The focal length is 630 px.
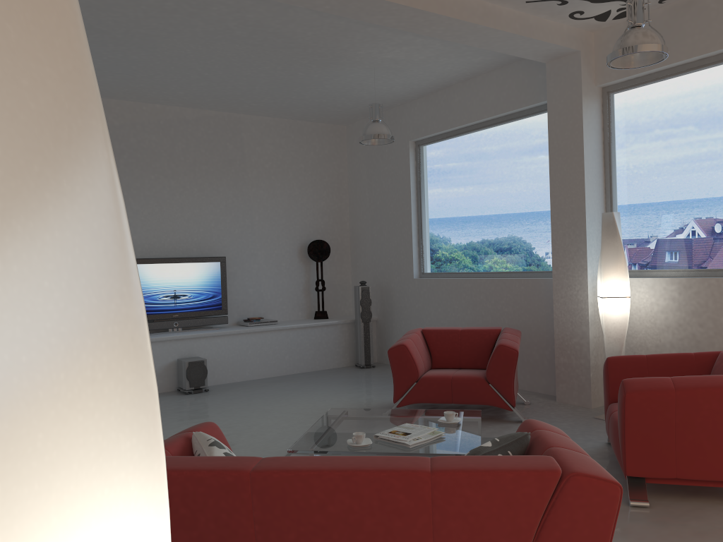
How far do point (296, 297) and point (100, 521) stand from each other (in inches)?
334

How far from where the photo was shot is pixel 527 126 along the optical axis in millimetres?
6723

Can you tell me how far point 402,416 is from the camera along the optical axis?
4550 mm

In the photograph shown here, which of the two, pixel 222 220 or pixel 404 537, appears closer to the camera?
pixel 404 537

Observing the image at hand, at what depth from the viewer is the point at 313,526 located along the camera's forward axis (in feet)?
6.80

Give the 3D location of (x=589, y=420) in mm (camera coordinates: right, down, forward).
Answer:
(1948, 1284, 5358)

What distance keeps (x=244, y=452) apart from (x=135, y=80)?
433 cm

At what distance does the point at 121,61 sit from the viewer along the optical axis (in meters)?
6.22

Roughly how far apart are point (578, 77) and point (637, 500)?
3853 mm

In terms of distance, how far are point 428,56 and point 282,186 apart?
10.5ft

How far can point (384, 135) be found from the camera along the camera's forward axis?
6.50 metres

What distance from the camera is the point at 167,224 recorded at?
791 centimetres

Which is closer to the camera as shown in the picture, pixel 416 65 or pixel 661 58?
pixel 661 58

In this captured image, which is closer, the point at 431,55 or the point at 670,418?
the point at 670,418

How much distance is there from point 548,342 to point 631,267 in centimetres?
116

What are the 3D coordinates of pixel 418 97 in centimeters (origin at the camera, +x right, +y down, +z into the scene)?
(72, -220, 792)

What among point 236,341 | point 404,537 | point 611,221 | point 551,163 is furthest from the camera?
point 236,341

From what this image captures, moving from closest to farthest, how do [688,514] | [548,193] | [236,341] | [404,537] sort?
[404,537] < [688,514] < [548,193] < [236,341]

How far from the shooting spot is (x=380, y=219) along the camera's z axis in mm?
8786

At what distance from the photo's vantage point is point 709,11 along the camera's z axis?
4.99 metres

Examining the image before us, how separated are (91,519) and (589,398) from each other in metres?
5.90

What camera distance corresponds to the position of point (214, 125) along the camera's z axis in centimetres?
827

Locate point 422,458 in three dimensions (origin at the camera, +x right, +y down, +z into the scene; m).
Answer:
(0.21, 0.64, 2.15)
